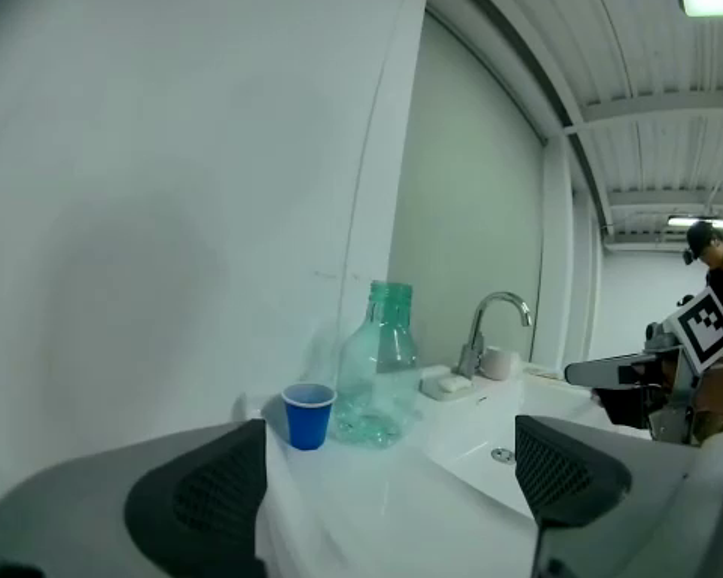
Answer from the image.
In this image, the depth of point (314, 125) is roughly 384 millimeters.
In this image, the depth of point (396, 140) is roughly 471 millimeters.
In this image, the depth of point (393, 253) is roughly 643 millimeters.
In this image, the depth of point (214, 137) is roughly 307 millimeters.
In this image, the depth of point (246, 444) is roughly 80 millimeters.
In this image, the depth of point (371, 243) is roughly 443 millimeters.
